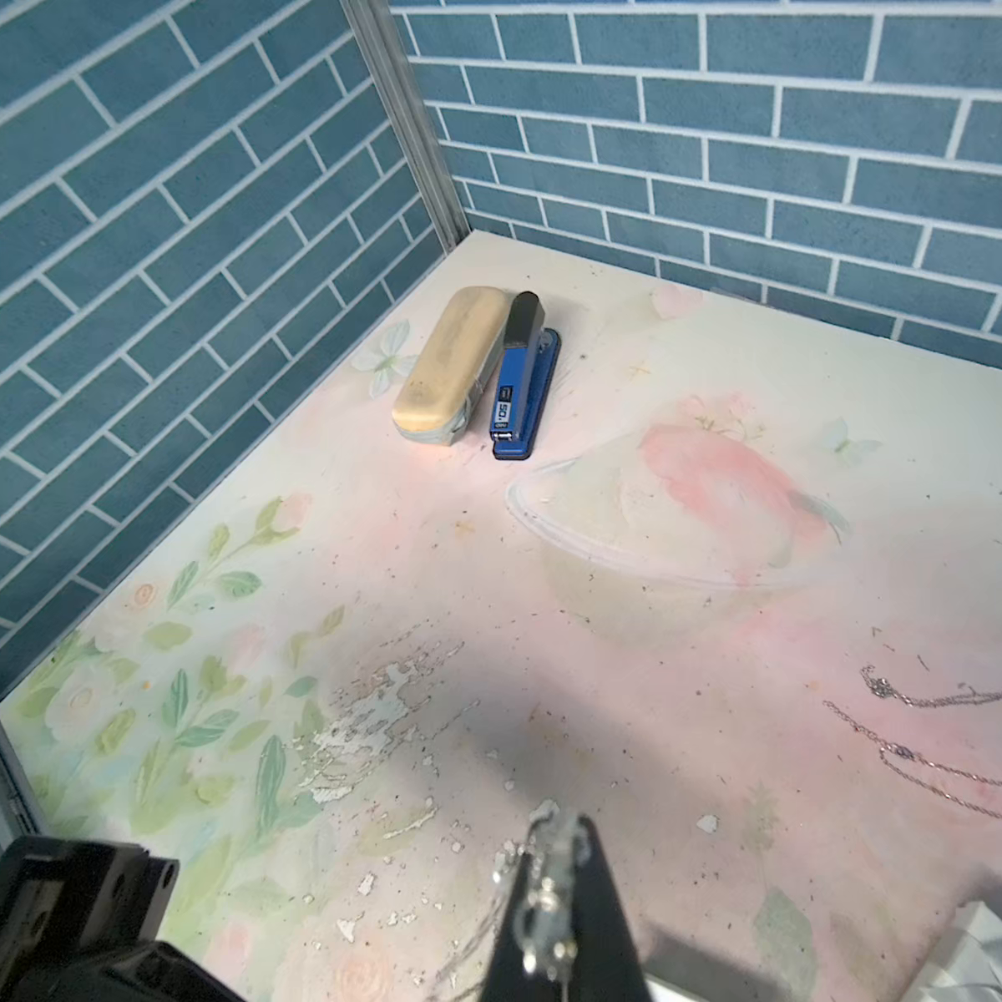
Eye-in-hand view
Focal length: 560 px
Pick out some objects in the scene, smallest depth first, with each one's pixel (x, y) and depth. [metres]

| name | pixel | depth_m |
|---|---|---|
| beige eyeglass case | [448, 377] | 0.531 |
| blue stapler | [529, 355] | 0.536 |

